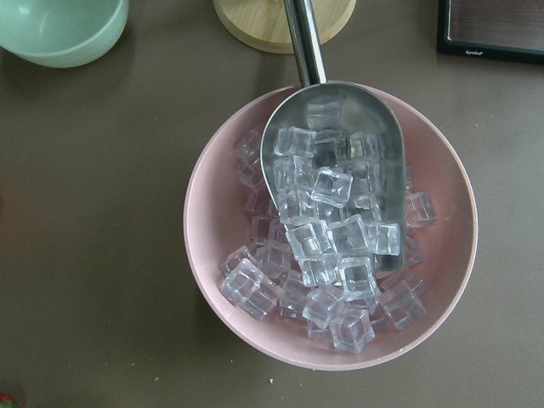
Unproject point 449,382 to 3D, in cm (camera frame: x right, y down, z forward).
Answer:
(14.9, 15.2, 33.2)

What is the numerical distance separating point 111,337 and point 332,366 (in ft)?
0.67

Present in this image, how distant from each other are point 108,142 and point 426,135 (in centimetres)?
28.7

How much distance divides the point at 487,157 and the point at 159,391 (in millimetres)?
365

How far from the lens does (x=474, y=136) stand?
0.38m

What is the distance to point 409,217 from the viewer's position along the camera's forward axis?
310 millimetres

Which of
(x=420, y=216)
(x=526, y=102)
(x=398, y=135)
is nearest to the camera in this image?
(x=398, y=135)

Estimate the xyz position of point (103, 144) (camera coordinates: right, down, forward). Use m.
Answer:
(-0.165, -0.057, 0.381)

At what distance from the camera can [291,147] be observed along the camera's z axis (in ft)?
0.94

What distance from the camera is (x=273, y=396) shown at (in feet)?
1.09

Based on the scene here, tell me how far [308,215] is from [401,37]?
0.789 ft

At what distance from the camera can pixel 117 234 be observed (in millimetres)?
363

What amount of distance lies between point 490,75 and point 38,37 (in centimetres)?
45.4

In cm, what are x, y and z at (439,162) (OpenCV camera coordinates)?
(12.2, -2.9, 28.7)

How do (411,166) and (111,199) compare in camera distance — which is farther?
(111,199)

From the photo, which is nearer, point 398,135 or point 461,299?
point 398,135

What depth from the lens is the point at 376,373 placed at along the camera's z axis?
1.099 ft

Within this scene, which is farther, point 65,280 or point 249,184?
point 65,280

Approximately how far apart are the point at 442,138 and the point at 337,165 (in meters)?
0.07

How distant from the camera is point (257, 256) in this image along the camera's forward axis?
0.31m

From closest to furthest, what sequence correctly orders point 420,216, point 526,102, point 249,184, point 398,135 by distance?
point 398,135, point 420,216, point 249,184, point 526,102

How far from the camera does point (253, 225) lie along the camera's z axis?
342 mm

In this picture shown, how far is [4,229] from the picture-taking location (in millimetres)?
365
